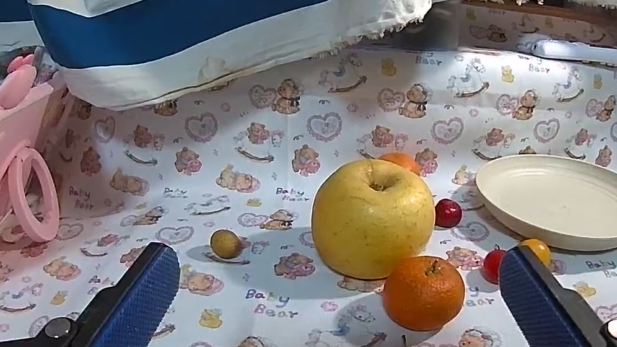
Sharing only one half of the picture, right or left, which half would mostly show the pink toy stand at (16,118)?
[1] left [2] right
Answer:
[1]
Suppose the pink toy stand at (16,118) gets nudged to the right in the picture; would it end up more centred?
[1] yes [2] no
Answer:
[1]
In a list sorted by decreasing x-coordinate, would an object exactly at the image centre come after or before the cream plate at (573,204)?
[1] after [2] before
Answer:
[1]
